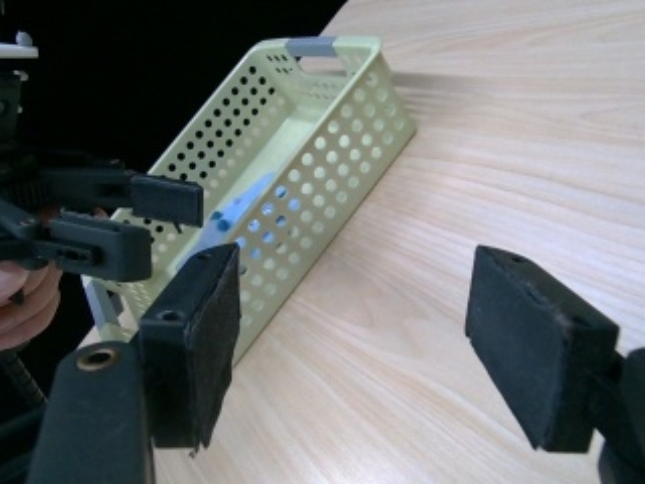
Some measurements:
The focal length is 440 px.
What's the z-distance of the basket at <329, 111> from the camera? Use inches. 11.8 in
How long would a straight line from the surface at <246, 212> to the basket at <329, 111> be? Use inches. 3.5 in
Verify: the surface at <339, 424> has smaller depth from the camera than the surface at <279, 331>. Yes
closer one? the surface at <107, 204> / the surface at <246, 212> The surface at <107, 204>
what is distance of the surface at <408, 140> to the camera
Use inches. 14.3 in
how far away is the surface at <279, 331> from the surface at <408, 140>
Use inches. 7.3 in
